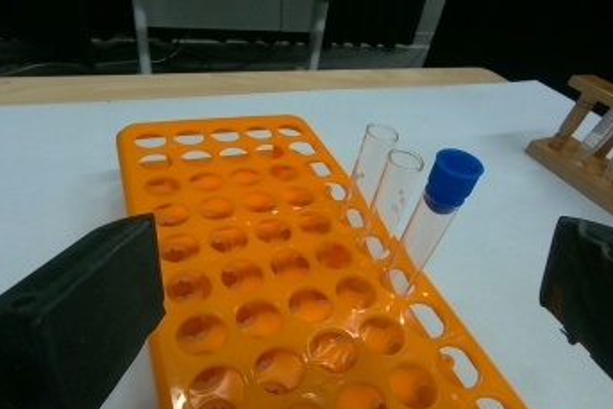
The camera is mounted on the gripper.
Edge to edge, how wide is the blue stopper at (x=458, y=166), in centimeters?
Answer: 1.5 centimetres
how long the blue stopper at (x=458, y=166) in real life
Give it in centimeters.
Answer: 2.2 centimetres
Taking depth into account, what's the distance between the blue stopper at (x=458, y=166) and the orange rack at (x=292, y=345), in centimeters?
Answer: 8.9 centimetres
